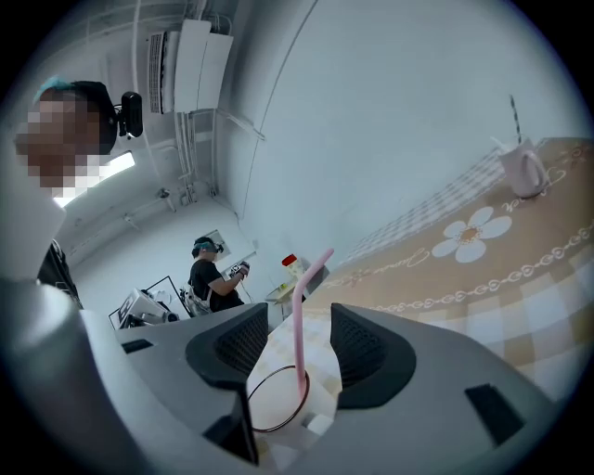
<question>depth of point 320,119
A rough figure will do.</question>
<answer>It's about 70 cm away.</answer>
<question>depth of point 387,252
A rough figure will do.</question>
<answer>It's about 42 cm away.</answer>
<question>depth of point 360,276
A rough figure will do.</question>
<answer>It's about 42 cm away.</answer>
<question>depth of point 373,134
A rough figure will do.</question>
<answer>It's about 56 cm away.</answer>
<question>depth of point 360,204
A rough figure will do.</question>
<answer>It's about 80 cm away.</answer>
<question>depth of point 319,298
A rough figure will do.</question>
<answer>It's about 49 cm away.</answer>
